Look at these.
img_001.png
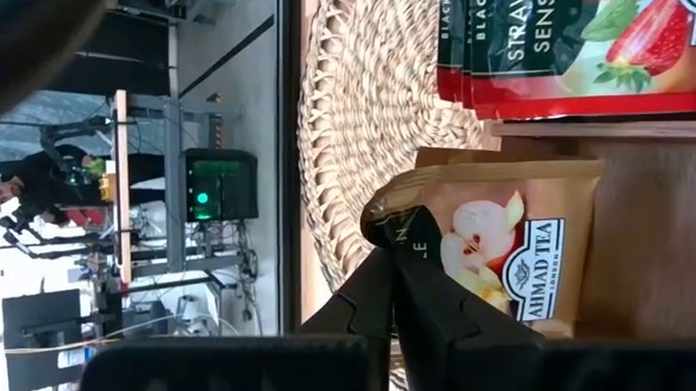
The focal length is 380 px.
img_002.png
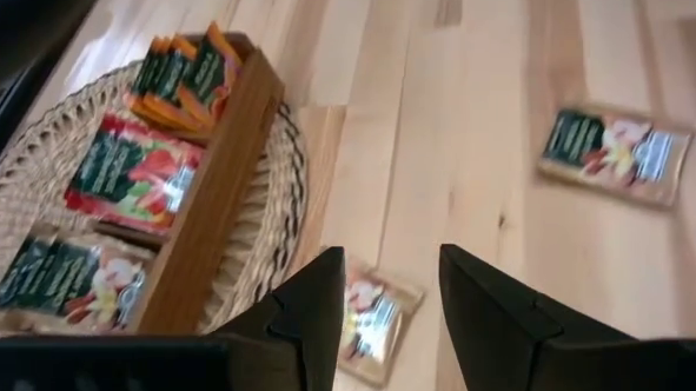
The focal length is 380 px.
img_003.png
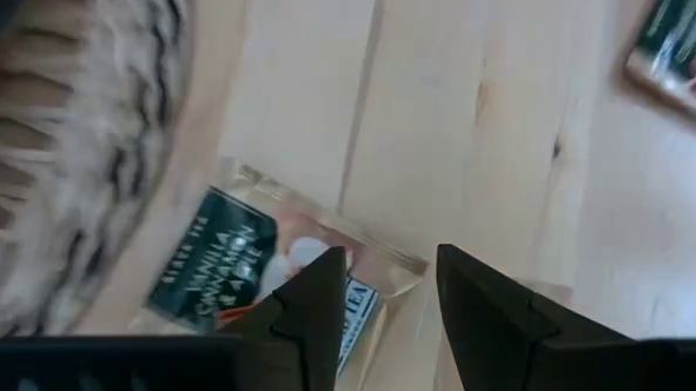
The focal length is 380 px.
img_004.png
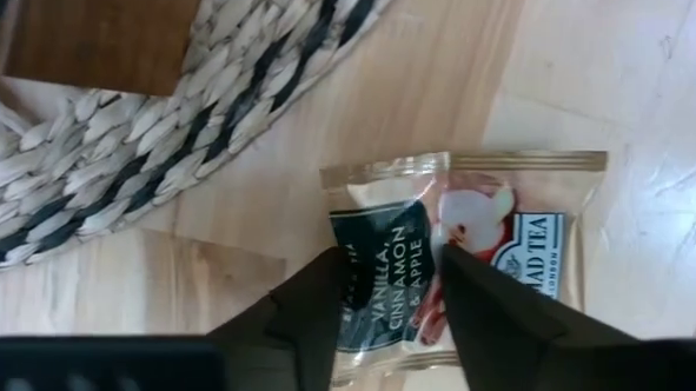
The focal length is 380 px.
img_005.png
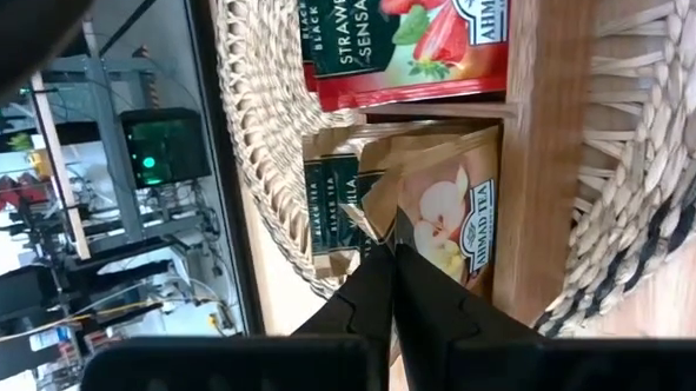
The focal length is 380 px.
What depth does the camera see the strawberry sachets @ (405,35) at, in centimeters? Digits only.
12.4
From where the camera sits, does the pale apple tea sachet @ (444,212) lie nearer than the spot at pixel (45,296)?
Yes.
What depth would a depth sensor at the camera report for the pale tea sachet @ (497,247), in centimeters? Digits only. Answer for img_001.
10.4
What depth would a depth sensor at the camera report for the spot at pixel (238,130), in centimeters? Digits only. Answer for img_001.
282.6
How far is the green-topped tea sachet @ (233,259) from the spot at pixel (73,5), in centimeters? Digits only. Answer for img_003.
9.8
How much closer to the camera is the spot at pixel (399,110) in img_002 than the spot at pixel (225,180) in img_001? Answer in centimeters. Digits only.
215.3
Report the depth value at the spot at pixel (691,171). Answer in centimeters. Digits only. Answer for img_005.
12.2
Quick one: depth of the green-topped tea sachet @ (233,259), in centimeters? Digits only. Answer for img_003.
12.3
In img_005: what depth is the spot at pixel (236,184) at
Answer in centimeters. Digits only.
39.9
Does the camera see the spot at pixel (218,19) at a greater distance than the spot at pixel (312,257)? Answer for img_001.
Yes.
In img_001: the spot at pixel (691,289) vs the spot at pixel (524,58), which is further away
spot at pixel (691,289)
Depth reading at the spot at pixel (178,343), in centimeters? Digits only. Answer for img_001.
3.6
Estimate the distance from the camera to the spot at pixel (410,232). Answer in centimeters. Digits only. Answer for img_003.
13.3
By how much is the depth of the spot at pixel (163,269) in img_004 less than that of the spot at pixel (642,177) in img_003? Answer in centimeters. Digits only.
5.5
